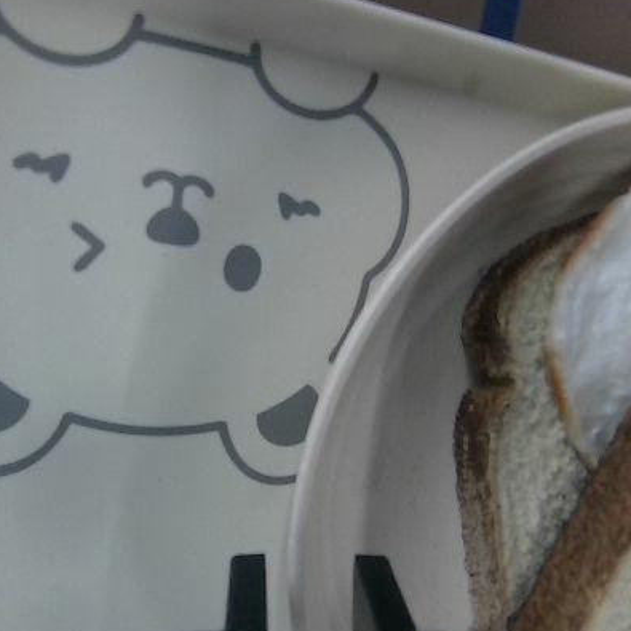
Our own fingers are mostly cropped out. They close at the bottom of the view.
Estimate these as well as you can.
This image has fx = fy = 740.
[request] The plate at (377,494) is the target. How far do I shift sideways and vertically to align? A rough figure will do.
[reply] Right by 2 centimeters, then up by 2 centimeters.
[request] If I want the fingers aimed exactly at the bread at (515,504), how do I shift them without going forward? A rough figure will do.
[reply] Right by 5 centimeters, then up by 1 centimeter.
